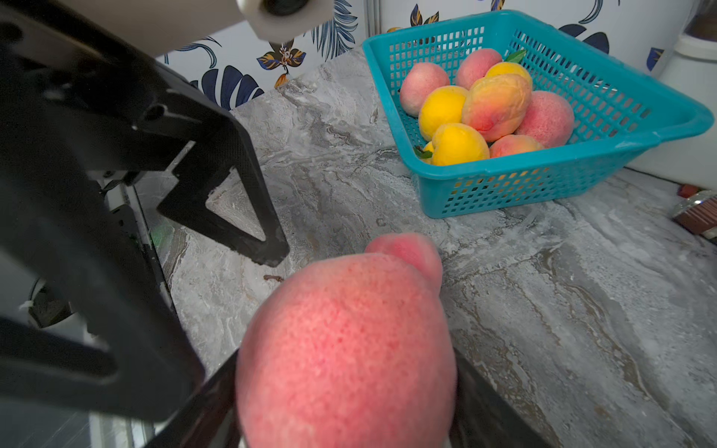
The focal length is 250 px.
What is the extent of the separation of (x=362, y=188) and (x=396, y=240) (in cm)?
15.3

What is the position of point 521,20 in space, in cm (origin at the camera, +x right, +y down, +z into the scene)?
(27.4, -29.0, 39.2)

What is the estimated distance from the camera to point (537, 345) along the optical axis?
0.219m

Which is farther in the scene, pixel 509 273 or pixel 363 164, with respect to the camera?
pixel 363 164

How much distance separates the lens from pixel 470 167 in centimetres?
21.4

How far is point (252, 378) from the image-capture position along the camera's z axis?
0.245ft

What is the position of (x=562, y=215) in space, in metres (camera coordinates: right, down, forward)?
(0.252, -0.004, 0.292)

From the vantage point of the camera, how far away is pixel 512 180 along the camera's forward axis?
25.0 cm

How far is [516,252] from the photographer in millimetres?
273

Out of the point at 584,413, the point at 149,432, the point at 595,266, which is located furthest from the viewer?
the point at 595,266

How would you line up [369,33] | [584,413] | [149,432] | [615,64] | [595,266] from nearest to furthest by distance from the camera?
[584,413], [149,432], [595,266], [615,64], [369,33]

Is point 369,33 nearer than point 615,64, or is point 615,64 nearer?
point 615,64

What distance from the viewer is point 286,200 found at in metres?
0.372

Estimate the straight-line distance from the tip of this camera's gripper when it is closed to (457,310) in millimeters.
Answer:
188

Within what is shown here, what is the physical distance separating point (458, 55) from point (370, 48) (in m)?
0.171

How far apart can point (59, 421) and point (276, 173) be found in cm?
34.0

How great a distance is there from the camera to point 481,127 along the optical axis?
0.291 metres

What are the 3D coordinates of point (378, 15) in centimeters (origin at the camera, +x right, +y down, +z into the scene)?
(9.4, -58.1, 76.5)

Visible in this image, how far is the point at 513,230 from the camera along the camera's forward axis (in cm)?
29.0

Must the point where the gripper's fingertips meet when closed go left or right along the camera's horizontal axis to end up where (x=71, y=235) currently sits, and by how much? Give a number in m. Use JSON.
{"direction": "left", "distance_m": 0.060}

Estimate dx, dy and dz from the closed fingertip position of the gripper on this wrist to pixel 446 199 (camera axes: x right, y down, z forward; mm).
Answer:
(106, -70, 175)

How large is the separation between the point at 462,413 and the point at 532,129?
0.331m

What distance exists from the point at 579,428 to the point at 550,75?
0.384 m

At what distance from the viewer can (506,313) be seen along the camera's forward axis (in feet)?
0.780

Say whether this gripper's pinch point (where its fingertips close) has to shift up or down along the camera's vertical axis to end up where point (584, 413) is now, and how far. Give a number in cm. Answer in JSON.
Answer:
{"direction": "down", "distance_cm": 8.6}

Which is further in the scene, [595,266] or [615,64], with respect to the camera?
[615,64]

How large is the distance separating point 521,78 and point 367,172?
0.211 meters
